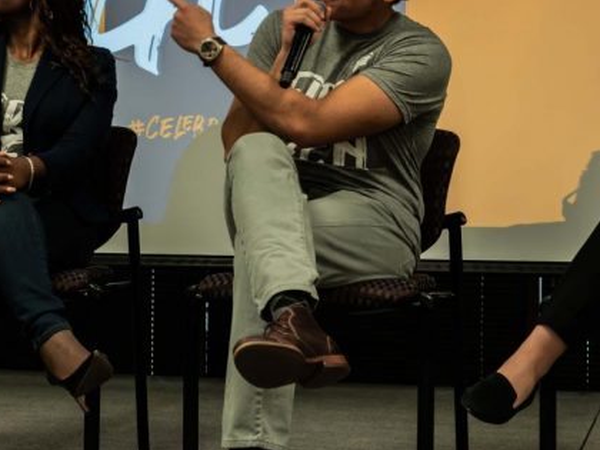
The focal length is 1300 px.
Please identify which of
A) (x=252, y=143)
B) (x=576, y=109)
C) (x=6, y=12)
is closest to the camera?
(x=252, y=143)

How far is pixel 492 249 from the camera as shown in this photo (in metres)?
3.58

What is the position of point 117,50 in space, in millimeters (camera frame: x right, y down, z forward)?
(-529, -507, 3757)

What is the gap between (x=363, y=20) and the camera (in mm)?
2562

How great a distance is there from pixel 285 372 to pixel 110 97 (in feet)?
3.26

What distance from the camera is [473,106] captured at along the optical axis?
359 cm

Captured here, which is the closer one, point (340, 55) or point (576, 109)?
point (340, 55)

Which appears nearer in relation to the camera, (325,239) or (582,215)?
(325,239)

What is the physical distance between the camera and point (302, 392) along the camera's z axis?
3743 mm

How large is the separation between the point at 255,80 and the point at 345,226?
0.30 m

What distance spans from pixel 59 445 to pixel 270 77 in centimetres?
105

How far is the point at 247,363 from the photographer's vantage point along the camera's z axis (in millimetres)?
1984

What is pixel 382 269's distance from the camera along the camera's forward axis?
235 centimetres

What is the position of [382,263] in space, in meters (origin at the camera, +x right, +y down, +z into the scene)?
(0.15, 0.07, 2.35)

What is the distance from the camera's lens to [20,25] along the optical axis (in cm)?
278

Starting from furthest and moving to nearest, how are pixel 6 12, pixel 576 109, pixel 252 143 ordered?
pixel 576 109 → pixel 6 12 → pixel 252 143

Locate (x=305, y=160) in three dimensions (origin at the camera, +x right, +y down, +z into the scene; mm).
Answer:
(9, -123, 2490)

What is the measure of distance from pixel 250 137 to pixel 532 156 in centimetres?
146

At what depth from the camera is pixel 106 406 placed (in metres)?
3.47

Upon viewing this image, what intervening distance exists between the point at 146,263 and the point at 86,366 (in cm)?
137

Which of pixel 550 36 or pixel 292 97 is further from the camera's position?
pixel 550 36

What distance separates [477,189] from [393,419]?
69cm

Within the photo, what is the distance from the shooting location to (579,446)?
9.79ft
